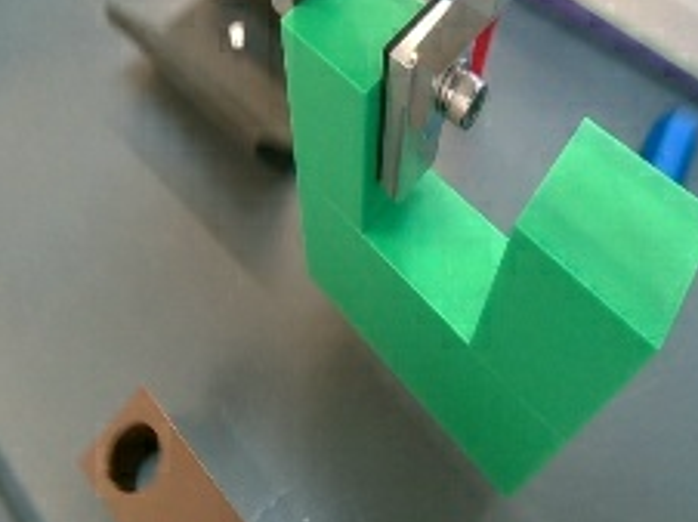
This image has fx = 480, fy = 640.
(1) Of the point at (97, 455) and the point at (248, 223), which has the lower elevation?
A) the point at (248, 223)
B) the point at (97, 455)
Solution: A)
